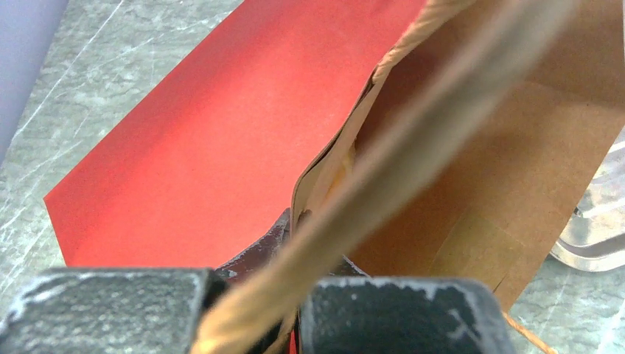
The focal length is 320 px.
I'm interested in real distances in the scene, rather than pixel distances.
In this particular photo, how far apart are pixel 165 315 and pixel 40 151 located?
0.49 metres

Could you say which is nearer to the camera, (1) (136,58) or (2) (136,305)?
(2) (136,305)

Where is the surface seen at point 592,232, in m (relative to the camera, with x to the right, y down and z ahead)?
(0.237, 0.045, 0.266)

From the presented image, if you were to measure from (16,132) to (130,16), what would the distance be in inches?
8.29

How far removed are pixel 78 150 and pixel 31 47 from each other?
0.596ft

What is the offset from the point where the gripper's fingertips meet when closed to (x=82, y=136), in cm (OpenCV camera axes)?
(-27.6, -7.0, 23.8)

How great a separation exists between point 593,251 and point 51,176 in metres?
0.57

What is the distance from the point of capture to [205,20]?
398 mm

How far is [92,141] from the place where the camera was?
15.06 inches

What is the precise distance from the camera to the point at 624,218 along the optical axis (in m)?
0.27

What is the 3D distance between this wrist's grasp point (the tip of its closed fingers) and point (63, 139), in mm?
394

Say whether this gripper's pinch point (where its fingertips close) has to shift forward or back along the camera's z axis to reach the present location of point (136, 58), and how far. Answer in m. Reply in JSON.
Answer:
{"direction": "forward", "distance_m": 0.253}

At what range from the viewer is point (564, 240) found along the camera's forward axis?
0.27 m

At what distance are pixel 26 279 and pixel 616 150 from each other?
23.97 inches

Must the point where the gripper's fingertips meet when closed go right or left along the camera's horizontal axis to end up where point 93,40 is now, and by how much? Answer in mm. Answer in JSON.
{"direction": "left", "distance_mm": 287}

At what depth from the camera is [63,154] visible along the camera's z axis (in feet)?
1.27

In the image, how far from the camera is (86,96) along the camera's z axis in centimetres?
40.1

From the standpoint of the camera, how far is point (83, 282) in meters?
0.03

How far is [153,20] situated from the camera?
1.357ft

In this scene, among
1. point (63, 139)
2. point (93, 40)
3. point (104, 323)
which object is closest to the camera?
point (104, 323)

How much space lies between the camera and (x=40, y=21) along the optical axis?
1.437 feet

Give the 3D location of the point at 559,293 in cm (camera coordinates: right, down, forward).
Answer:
(20.5, 9.5, 26.1)

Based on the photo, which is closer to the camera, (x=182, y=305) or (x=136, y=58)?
(x=182, y=305)

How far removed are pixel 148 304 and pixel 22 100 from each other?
0.55 m

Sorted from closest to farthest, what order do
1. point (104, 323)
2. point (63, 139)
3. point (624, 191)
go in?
point (104, 323), point (624, 191), point (63, 139)

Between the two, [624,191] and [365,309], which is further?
[624,191]

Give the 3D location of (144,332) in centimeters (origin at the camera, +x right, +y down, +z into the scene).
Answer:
(-1.6, 1.5, 3.1)
